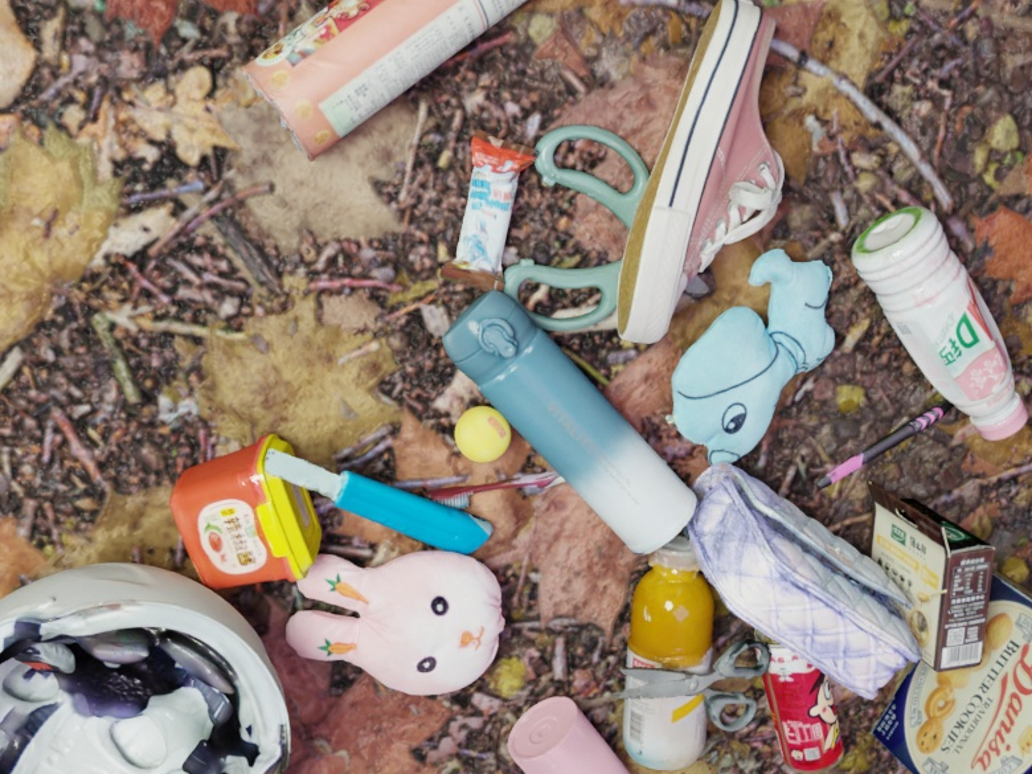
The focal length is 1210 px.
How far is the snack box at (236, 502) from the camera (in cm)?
82.8
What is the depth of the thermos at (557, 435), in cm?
86.1
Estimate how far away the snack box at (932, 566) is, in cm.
97.5
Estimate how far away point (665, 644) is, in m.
0.93
